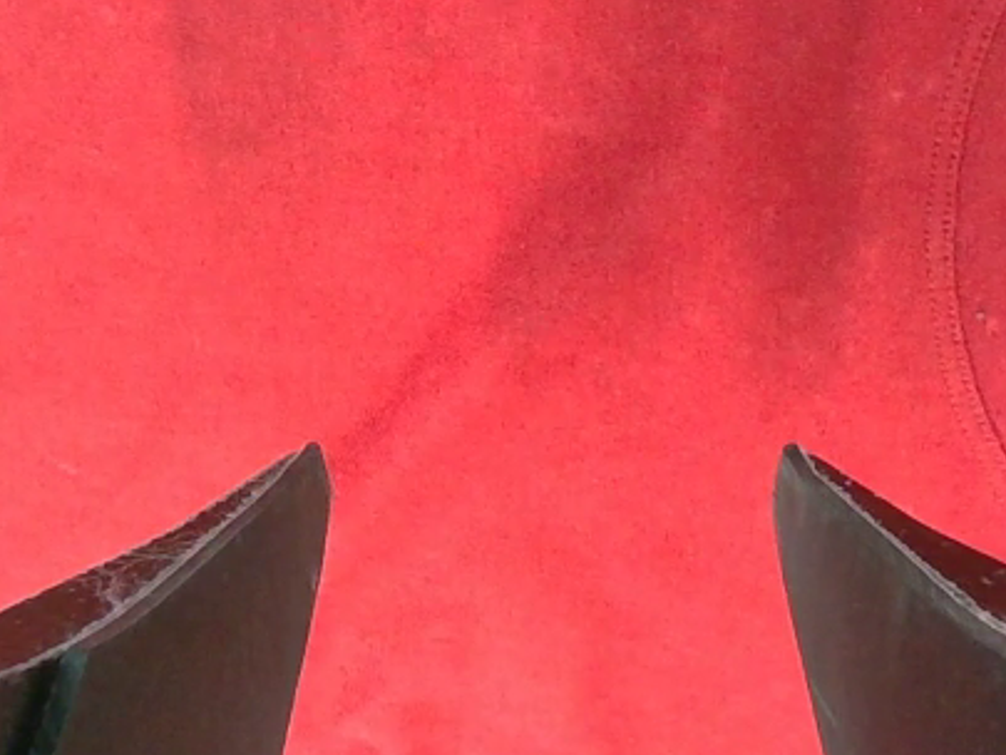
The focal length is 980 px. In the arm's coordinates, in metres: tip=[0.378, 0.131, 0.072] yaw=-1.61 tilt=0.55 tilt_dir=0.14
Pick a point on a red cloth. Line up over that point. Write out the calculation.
Red cloth: at (550, 130)
Where the gripper would land: (579, 353)
Offset right in the image ≈ -0.006 m
Offset up in the image ≈ 0.047 m
Image right, in the arm's axes = (cos(yaw), sin(yaw)) = (cos(-1.61), sin(-1.61)) = (-0.039, -0.999)
Image up, in the arm's axes = (-sin(yaw), cos(yaw)) = (0.999, -0.039)
Move = offset right · image right + offset up · image up = -0.006 · (-0.039, -0.999) + 0.047 · (0.999, -0.039) = (0.047, 0.004) m
New position = tip + move = (0.378, 0.131) + (0.047, 0.004) = (0.425, 0.135) m
Length of the move = √(0.047² + 0.004²) = 0.047 m
Lined up to begin with (within 0.02 m)? 0.047 ≥ 0.02, so no
